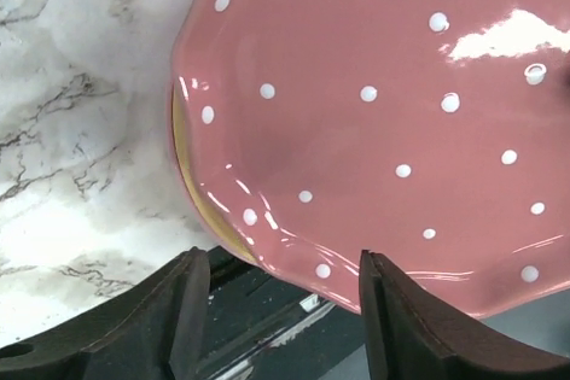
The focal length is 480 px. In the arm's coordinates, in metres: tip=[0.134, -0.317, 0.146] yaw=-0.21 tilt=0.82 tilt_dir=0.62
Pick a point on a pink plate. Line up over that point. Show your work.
Pink plate: pixel (379, 65)
Where the gripper would land: (145, 179)
Error right in the picture ≈ 0.054 m
Error up in the picture ≈ 0.060 m
Picture right, in the arm's axes = (cos(yaw), sin(yaw)) = (cos(-0.21), sin(-0.21)) = (0.978, -0.208)
Picture up, in the arm's axes = (-sin(yaw), cos(yaw)) = (0.208, 0.978)
Move = error right × picture right + error up × picture up = 0.054 × (0.978, -0.208) + 0.060 × (0.208, 0.978) = (0.065, 0.047) m
Goal = tip + move = (0.134, -0.317) + (0.065, 0.047) = (0.199, -0.270) m
Distance to move = √(0.065² + 0.047²) = 0.080 m
Lined up before the move (within 0.02 m)? 0.080 ≥ 0.02, so no
